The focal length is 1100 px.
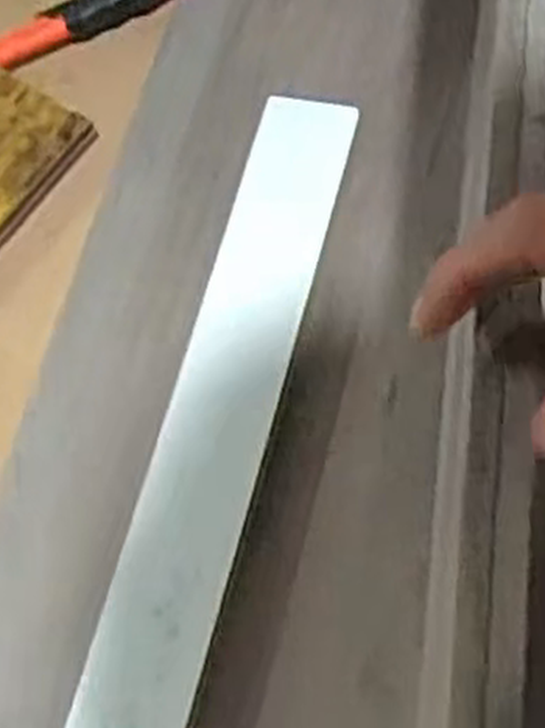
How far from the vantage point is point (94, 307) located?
1.969 ft

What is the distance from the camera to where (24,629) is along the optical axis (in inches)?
21.43

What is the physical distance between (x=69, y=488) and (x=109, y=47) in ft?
0.890

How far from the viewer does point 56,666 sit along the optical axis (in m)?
0.532

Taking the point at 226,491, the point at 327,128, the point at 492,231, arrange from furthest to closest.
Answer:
the point at 327,128 > the point at 226,491 > the point at 492,231

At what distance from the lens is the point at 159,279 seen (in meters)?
0.606

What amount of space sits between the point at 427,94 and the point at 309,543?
0.867 ft

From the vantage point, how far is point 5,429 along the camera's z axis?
1.936 ft

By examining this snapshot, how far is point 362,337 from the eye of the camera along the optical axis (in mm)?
554

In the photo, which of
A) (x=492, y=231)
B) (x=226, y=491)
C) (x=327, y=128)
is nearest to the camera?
(x=492, y=231)

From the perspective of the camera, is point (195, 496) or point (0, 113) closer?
point (195, 496)

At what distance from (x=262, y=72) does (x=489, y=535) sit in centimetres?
40.9

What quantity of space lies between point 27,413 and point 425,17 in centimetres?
32.1

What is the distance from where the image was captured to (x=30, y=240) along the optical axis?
619mm

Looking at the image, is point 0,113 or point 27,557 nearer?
point 27,557

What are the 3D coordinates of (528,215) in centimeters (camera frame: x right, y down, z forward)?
(6.5, -3.8, 27.6)

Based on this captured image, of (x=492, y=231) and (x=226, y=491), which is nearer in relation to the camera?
(x=492, y=231)

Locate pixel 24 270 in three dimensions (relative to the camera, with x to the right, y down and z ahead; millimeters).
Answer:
(-135, -51, 615)

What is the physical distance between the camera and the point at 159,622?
0.510 m

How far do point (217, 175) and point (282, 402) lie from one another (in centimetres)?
14.5

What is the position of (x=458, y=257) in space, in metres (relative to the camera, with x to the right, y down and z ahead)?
(0.049, -0.028, 0.286)

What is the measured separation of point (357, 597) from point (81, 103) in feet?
1.079

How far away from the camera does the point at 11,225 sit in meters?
0.624
